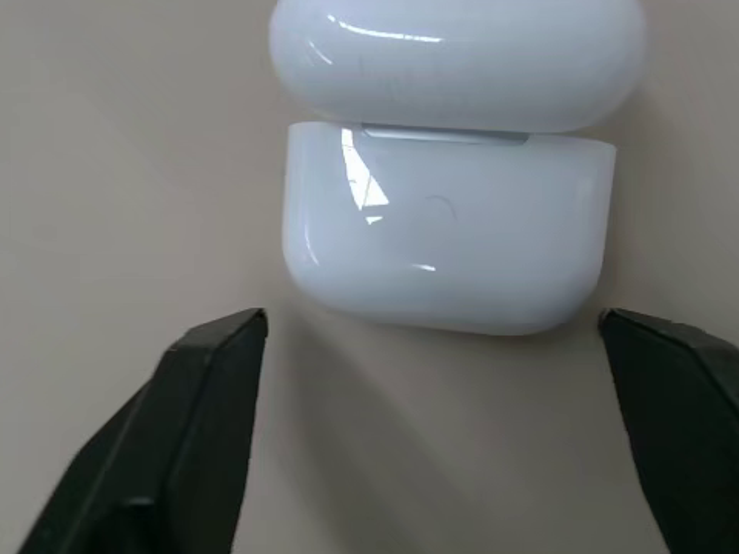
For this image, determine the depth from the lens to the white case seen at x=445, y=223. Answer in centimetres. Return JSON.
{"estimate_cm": 9}

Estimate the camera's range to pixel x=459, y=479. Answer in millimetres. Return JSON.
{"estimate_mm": 107}

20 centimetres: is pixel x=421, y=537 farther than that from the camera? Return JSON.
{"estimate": false}

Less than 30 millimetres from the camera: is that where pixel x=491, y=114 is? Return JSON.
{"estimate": false}

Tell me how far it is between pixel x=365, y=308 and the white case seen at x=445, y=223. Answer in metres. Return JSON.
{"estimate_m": 0.02}

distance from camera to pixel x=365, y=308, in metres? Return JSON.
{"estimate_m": 0.09}

